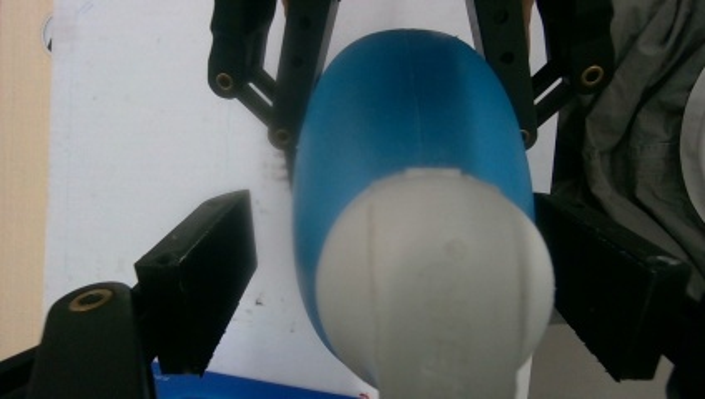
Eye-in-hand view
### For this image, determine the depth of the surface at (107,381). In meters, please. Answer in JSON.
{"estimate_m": 0.058}

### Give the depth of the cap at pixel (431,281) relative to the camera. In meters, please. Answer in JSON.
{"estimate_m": 0.043}

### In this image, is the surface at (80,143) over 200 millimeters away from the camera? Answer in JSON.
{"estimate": true}

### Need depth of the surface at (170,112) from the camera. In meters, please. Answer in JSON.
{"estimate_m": 0.360}

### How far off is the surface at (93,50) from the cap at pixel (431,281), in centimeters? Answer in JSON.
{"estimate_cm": 45.8}

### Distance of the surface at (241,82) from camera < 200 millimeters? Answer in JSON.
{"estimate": true}

